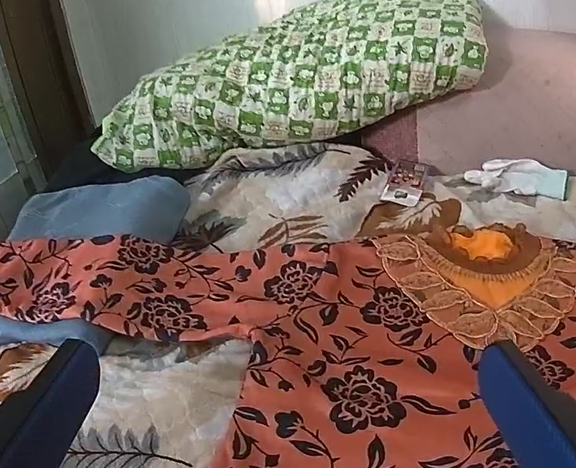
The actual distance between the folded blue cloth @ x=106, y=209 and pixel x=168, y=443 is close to 0.37 m.
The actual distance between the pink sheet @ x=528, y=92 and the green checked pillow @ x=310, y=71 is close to 0.37 m.
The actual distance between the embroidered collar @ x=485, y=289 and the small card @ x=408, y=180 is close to 0.27 m.
